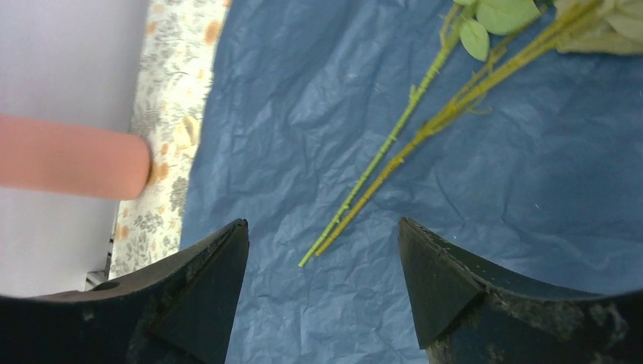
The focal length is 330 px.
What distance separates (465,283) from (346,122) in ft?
0.90

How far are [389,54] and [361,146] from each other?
93mm

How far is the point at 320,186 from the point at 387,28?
17.0 cm

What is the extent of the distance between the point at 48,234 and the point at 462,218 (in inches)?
30.37

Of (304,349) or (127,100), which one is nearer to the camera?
(304,349)

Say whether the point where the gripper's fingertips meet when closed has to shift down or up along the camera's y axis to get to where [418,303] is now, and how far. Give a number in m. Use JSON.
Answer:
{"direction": "down", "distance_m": 0.024}

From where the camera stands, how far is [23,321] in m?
0.04

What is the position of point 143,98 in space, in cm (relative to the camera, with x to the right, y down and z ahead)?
(-35.3, -16.9, 63.4)

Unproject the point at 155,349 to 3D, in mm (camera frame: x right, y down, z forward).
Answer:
(-36, 35, 68)

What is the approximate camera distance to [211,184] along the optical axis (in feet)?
1.48

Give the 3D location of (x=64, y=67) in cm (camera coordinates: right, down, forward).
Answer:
(-50.4, -22.8, 62.6)

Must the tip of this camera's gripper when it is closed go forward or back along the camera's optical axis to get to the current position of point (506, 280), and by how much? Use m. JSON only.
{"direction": "back", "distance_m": 0.072}

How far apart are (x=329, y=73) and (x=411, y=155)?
0.13 m

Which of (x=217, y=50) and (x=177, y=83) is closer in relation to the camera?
(x=217, y=50)

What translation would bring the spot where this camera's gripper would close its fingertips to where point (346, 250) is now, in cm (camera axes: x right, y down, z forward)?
(2.2, 4.6, 17.5)

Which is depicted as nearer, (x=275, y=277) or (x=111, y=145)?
(x=275, y=277)

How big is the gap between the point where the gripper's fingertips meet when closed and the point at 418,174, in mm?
161

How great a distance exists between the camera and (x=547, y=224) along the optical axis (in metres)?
0.23

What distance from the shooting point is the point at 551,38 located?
0.21 m

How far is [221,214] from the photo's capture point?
1.447 feet

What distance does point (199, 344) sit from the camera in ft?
0.30

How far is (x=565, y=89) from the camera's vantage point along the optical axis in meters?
0.23

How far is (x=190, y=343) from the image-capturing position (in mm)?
85

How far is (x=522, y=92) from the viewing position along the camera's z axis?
0.24 meters

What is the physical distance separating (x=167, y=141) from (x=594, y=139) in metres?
0.57

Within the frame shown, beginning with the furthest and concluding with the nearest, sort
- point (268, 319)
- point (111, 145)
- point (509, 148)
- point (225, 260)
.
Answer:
point (111, 145) → point (268, 319) → point (509, 148) → point (225, 260)

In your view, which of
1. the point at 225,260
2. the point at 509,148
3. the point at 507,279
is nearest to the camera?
the point at 507,279
